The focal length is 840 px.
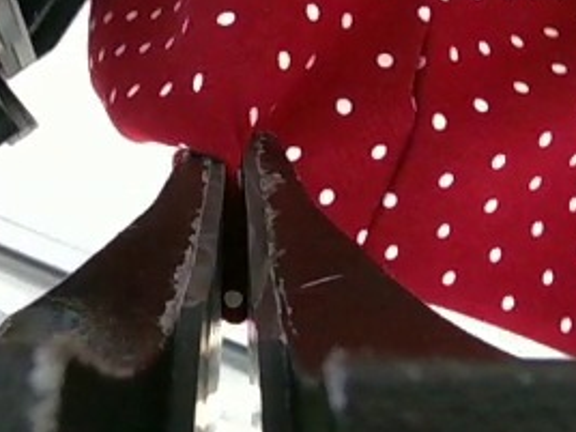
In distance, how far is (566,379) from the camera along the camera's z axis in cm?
3.9

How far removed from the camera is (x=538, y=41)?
0.237m

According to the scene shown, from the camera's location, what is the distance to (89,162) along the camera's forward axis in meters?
0.334

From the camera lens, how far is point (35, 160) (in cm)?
34.0

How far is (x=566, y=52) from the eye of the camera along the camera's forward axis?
0.772ft

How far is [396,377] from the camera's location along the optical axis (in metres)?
0.038

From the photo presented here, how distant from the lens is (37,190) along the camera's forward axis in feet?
1.130
